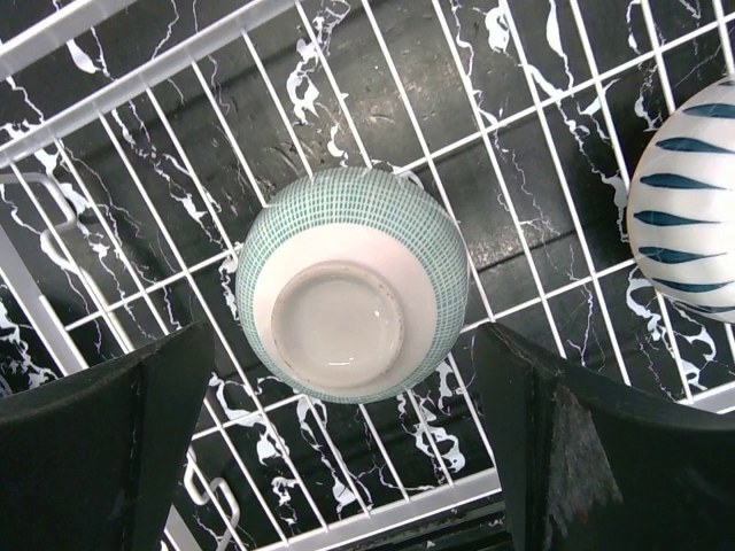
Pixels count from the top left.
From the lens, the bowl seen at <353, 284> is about 162 mm away.
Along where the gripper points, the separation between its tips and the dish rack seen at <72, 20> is 73 mm.
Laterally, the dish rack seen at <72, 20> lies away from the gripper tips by 84 mm to the left.
